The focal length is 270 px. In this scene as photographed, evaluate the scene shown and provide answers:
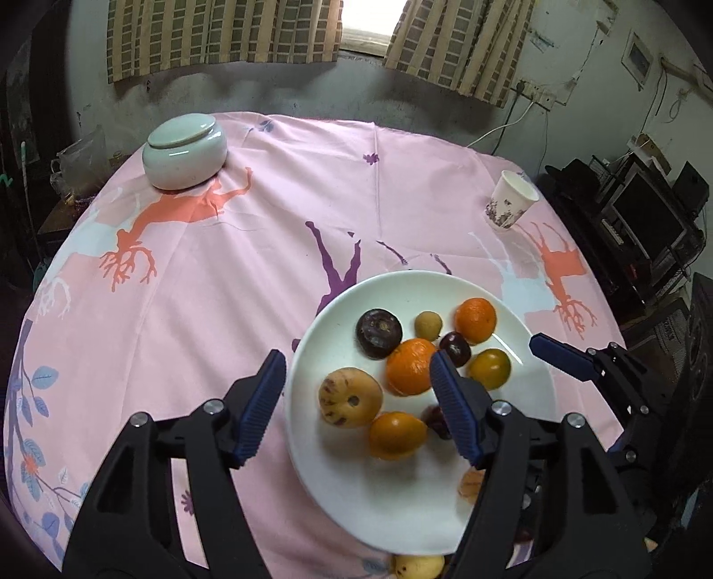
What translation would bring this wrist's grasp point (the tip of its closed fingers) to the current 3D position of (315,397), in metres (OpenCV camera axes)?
(-0.031, 0.052, 0.063)

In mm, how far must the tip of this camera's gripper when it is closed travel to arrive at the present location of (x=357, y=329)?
97

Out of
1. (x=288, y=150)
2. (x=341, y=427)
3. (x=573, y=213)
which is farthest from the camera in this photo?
(x=573, y=213)

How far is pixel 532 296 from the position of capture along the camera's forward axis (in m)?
0.322

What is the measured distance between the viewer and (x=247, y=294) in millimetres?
248

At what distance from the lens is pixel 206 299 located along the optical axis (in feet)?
0.775

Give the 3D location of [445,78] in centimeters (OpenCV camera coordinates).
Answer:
(28.4, -65.0, 65.7)

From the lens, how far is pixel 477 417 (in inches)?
2.79

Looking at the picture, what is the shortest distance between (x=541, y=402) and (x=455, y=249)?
0.732ft

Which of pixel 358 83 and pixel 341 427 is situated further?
pixel 358 83

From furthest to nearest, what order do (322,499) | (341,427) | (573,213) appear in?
(573,213), (341,427), (322,499)

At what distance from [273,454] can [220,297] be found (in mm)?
152

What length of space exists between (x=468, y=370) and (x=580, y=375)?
4.34 inches

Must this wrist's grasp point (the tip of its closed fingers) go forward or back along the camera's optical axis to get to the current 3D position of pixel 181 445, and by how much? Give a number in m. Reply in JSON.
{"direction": "back", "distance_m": 0.073}

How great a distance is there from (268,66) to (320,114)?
0.283m

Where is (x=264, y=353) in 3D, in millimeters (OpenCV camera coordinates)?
(-78, 61, 219)

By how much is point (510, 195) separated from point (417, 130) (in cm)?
77.5

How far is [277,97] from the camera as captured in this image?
81.6cm

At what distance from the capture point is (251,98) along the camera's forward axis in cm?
80.0

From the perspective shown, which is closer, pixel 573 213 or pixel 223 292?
pixel 223 292

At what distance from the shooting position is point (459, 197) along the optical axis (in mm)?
426

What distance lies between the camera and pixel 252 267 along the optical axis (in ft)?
0.872

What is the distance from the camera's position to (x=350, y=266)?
0.290m

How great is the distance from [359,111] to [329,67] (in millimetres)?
217

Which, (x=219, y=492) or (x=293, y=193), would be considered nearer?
(x=219, y=492)

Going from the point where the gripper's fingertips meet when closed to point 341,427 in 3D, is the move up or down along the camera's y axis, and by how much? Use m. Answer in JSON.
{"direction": "down", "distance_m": 0.069}

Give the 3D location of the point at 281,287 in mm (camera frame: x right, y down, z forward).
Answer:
(-73, 5, 261)
